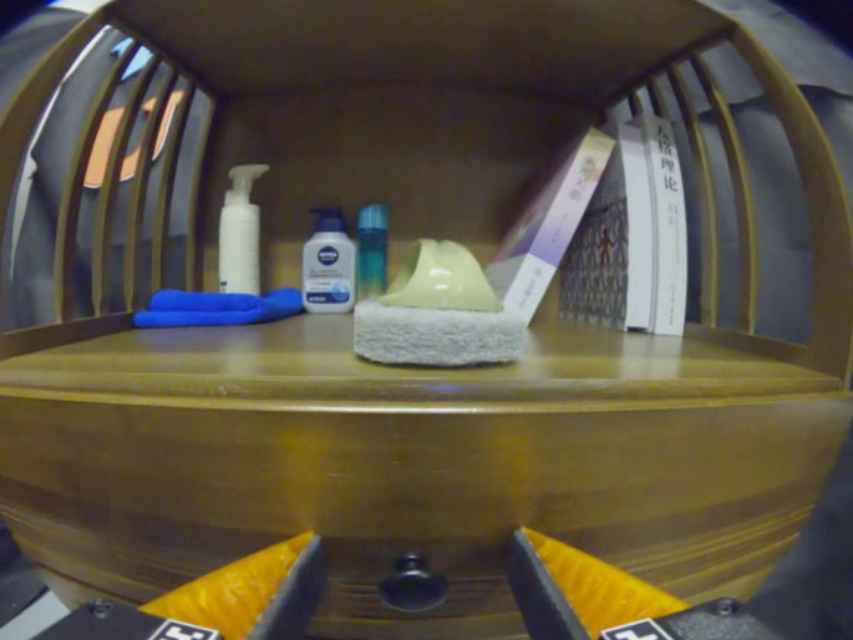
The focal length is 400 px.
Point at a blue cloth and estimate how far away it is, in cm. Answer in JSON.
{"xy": [178, 308], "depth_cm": 31.4}
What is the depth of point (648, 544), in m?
0.149
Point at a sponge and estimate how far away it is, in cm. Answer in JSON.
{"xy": [405, 335], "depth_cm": 14.9}
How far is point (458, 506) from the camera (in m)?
0.138
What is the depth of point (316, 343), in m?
0.213
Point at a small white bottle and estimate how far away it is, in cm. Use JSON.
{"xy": [328, 248], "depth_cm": 41.1}
